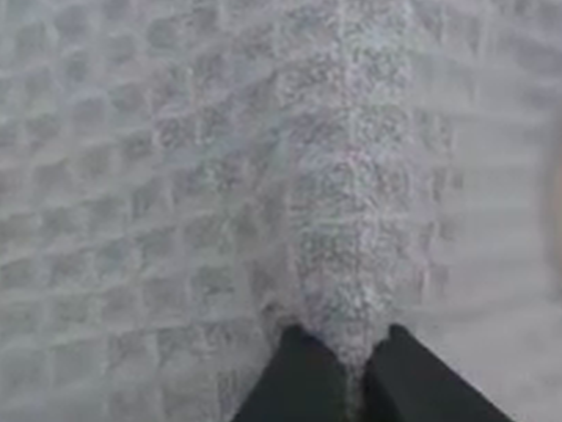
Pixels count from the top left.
The estimated depth of point [86, 290] from the camera is 14.6 cm.
From the lens, point [78, 84] is about 15.0 cm away.
Relative to the camera, point [61, 139] sits at a depth of 15.0 cm.
